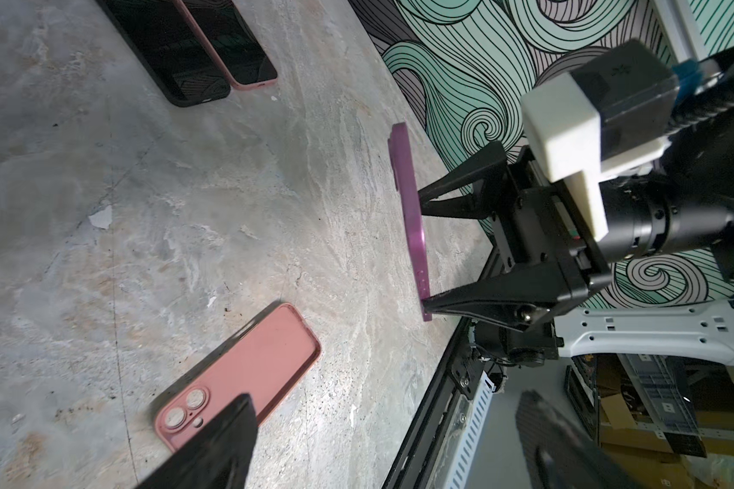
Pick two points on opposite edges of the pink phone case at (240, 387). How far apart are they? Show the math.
Real span: about 7.3 cm
Edge pixels: (216, 361), (267, 416)
Span in pixels = sqrt((267 - 216)^2 + (416 - 361)^2) = 75 px
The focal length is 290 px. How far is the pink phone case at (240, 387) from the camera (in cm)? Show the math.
Distance from the camera = focal length * real span / span in pixels = 290 * 7.3 / 75 = 28.2 cm
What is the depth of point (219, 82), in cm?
35.3
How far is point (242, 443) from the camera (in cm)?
8.5
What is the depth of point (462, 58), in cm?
61.5
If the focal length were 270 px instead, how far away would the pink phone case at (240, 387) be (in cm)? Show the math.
Distance from the camera = focal length * real span / span in pixels = 270 * 7.3 / 75 = 26.3 cm
